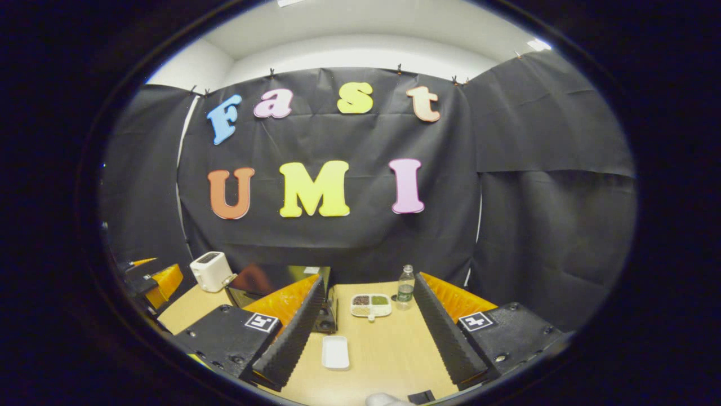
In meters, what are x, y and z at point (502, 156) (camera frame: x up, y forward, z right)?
(0.275, 0.639, 0.672)

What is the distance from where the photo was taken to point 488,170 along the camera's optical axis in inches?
30.22

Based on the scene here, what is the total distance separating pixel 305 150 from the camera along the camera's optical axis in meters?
0.837

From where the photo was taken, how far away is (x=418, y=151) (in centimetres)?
85.5

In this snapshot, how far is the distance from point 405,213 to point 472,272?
24.21 inches

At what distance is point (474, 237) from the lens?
898 mm

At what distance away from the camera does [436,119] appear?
85.0 cm

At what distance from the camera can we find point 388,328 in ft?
1.558

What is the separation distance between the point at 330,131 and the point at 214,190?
74.2 cm

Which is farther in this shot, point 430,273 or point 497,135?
point 430,273

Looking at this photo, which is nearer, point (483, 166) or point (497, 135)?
point (497, 135)

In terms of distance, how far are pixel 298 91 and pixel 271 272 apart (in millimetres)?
1060

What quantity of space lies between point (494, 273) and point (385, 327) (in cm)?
65.2

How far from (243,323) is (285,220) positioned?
0.867 m

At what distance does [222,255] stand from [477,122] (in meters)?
1.624

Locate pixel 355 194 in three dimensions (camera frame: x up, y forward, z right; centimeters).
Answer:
(6.7, 86.9, -3.2)

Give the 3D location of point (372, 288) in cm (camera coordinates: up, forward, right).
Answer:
(-42.6, 75.9, 4.5)

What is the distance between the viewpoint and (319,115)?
826 mm

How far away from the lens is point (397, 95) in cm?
84.6

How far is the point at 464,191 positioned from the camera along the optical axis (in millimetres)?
880
